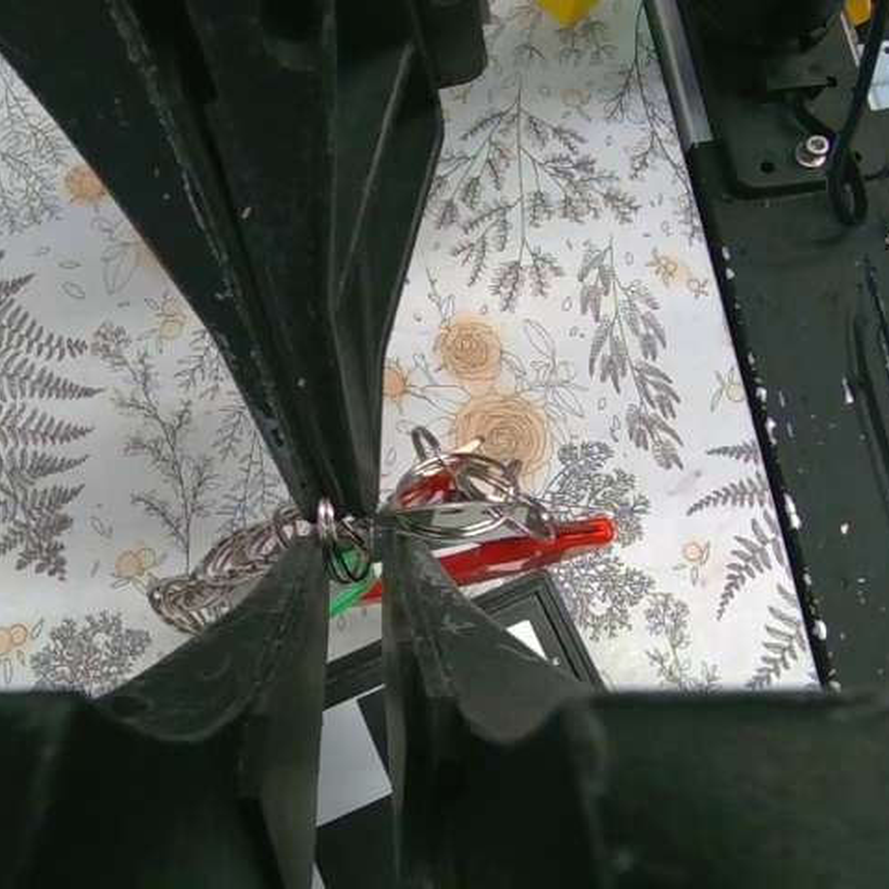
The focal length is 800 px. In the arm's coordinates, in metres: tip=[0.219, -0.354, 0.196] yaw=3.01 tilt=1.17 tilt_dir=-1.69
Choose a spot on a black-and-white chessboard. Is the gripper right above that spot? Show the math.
Black-and-white chessboard: pixel (352, 856)
Spot straight below the gripper: (381, 627)
Offset right in the image ≈ -0.010 m
Offset up in the image ≈ -0.081 m
Image right, in the arm's axes = (cos(yaw), sin(yaw)) = (cos(3.01), sin(3.01)) = (-0.991, 0.131)
Image up, in the arm's axes = (-sin(yaw), cos(yaw)) = (-0.131, -0.991)
Move = offset right × image right + offset up × image up = -0.010 × (-0.991, 0.131) + (-0.081) × (-0.131, -0.991) = (0.021, 0.079) m
New position = tip + move = (0.219, -0.354) + (0.021, 0.079) = (0.240, -0.275) m
Distance to move = √(0.021² + 0.079²) = 0.082 m
Lined up (within 0.02 m)? 0.082 ≥ 0.02, so no
